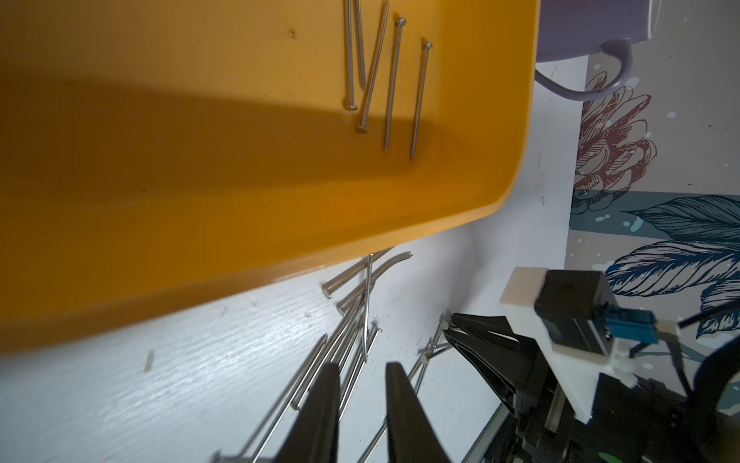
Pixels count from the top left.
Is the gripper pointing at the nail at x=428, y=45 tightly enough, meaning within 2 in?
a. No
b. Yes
a
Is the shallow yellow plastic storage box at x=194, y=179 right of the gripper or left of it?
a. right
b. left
b
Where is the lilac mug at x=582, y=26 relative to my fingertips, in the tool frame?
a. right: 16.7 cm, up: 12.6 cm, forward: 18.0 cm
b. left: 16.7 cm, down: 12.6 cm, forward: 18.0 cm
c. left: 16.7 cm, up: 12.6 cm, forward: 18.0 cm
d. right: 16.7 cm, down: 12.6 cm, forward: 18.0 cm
a
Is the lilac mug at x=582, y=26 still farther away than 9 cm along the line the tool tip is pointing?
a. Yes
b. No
a
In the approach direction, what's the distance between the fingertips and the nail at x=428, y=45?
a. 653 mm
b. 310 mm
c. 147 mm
c
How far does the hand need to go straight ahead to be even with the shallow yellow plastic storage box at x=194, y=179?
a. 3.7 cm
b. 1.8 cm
a
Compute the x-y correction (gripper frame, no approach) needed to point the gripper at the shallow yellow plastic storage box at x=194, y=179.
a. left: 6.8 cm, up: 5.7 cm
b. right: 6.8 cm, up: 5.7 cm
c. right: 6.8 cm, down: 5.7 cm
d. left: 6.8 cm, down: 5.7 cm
a
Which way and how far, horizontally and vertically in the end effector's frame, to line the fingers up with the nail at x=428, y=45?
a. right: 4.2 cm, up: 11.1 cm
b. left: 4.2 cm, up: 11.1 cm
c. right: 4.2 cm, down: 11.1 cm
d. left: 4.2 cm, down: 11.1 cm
a
